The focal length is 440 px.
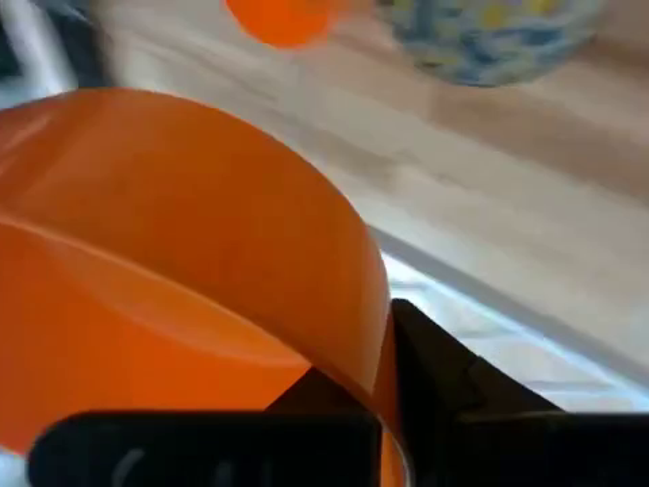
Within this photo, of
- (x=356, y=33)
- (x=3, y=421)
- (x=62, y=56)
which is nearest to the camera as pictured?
(x=3, y=421)

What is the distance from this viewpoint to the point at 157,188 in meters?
0.070

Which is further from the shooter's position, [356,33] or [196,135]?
[356,33]

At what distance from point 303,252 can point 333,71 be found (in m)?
0.320

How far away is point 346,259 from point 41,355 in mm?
110

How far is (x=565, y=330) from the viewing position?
0.358m

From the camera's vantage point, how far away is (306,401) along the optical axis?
0.197 ft

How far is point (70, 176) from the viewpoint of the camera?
68 millimetres

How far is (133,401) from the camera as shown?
138 mm

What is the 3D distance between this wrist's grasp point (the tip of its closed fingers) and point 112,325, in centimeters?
9.4

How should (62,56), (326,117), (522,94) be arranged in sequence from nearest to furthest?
(522,94) → (326,117) → (62,56)

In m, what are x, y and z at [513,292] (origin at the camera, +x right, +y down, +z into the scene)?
(0.165, 0.043, 0.371)

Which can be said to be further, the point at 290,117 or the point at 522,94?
the point at 290,117

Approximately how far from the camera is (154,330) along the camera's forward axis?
0.490 ft

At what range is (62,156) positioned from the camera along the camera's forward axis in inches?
2.81

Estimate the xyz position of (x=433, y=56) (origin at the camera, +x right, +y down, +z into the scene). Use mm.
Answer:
(62, -106, 243)

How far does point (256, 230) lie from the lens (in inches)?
2.85

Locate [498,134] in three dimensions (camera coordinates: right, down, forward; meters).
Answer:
(0.123, -0.077, 0.301)

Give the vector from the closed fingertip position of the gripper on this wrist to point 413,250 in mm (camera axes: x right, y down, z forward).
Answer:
(69, -13, 312)

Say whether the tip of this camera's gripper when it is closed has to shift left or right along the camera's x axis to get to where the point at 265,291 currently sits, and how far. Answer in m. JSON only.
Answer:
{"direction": "left", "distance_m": 0.026}

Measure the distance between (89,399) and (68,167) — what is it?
9.7 centimetres

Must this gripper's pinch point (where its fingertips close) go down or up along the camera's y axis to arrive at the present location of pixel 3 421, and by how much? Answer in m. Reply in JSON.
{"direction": "down", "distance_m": 0.030}

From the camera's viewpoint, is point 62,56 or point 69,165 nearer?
point 69,165

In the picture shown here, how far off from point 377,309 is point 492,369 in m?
0.024

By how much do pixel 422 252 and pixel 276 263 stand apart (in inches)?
14.09

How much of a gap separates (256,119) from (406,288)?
23.4 cm

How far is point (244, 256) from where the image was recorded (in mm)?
67
